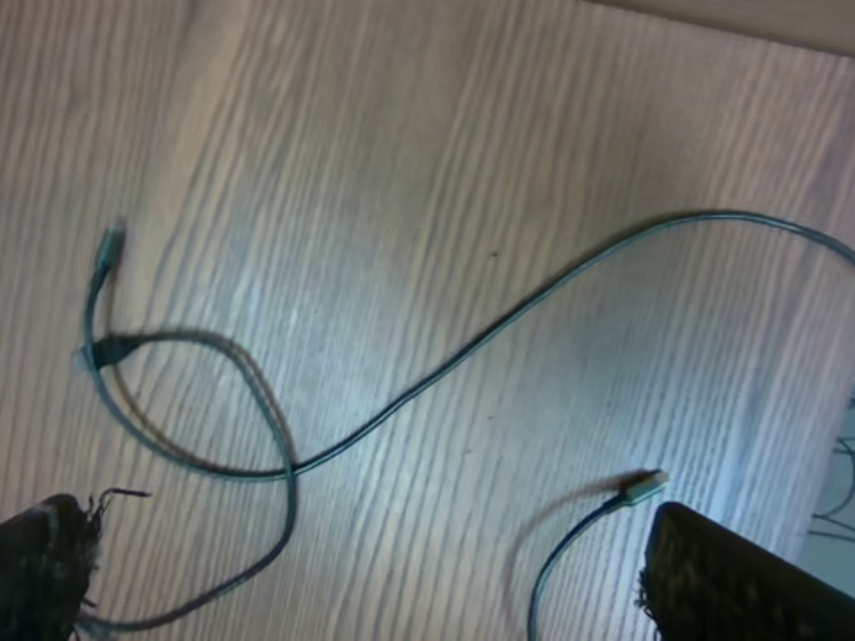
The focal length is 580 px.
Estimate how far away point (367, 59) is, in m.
0.33
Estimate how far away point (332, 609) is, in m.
0.36
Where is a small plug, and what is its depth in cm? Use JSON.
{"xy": [651, 481], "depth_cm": 33.6}
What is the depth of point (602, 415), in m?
0.34
